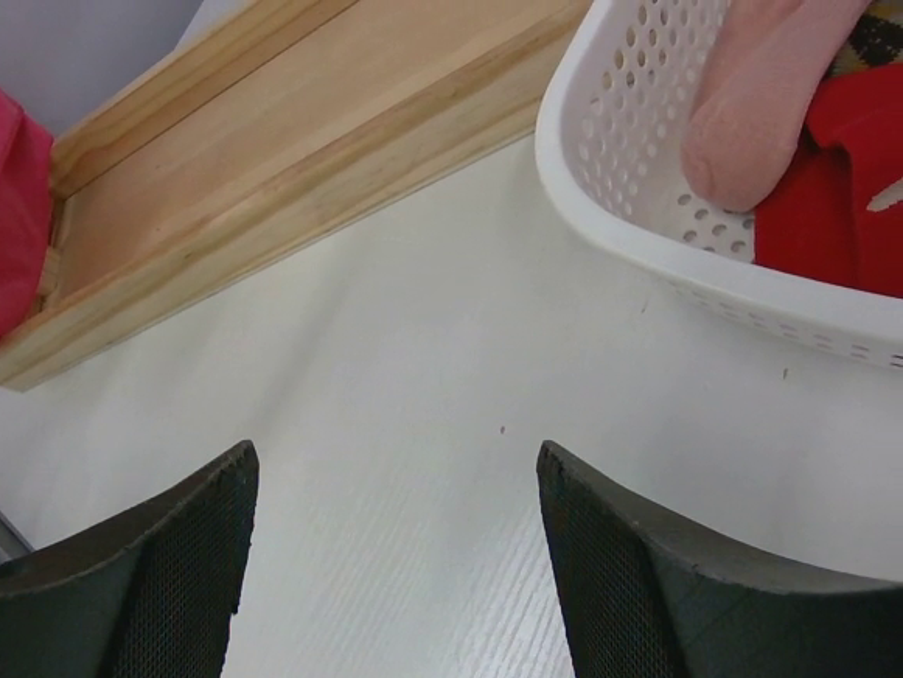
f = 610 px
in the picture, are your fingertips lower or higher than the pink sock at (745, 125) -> lower
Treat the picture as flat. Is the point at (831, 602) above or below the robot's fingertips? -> below
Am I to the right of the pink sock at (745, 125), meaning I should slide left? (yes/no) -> no
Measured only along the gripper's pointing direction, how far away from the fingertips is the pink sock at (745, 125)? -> 5.7 inches
